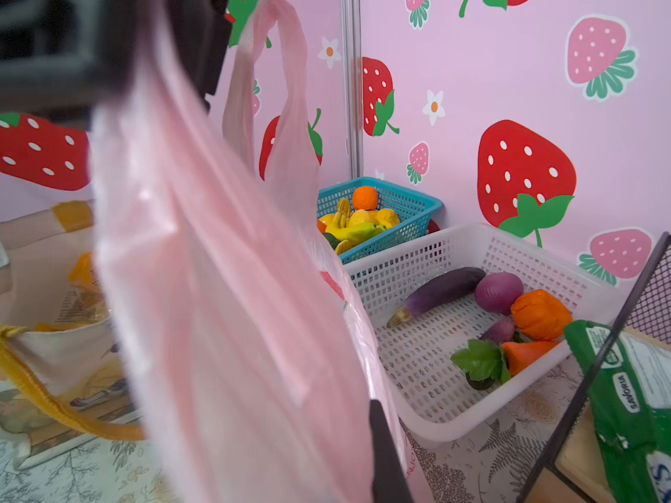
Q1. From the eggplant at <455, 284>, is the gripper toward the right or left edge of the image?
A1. Left

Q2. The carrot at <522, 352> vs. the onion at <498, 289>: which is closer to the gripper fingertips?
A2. The carrot

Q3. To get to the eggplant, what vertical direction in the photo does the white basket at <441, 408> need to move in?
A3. Up

